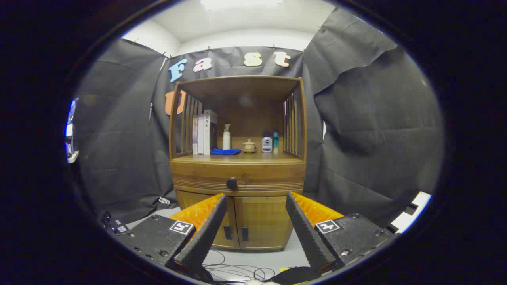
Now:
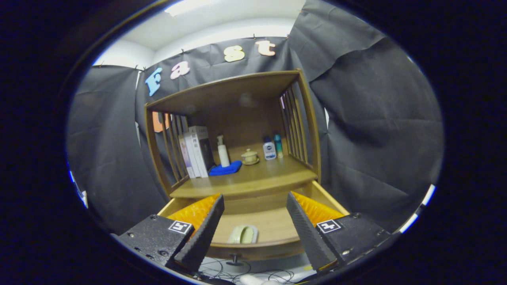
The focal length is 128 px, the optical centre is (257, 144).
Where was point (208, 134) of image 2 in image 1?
[217, 120]
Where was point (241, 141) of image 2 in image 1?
[243, 132]
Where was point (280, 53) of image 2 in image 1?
[293, 66]
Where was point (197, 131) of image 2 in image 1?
[211, 114]
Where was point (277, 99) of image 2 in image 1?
[282, 102]
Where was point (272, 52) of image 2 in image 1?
[286, 63]
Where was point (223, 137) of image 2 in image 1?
[230, 126]
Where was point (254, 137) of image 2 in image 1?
[256, 131]
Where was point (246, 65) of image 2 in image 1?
[261, 71]
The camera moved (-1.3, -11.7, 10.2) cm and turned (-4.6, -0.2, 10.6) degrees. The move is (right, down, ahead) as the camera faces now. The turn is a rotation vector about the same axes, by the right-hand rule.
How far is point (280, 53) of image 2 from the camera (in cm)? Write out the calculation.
In image 1: (293, 66)
Lens distortion: too large to triangulate
Depth ≈ 86.3 cm
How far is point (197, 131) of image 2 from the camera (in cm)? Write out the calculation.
In image 1: (211, 114)
Lens distortion: too large to triangulate
Depth ≈ 53.2 cm
